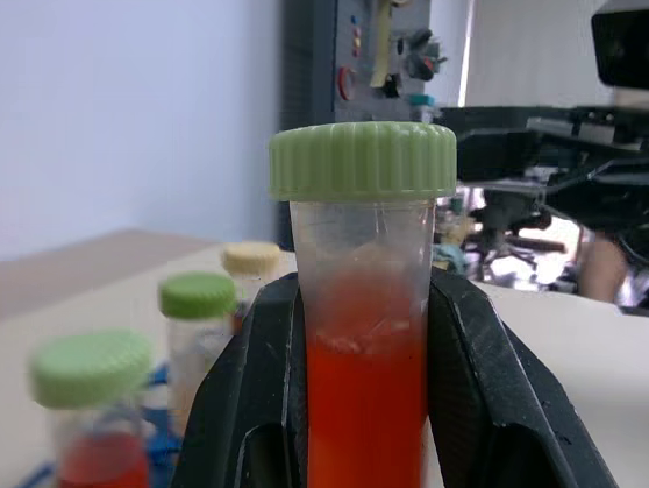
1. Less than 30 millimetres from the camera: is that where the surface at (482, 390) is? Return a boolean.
False
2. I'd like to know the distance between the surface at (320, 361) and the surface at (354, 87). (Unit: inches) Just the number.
47.6
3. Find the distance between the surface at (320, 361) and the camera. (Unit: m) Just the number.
0.082
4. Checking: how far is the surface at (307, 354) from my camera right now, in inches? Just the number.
3.3
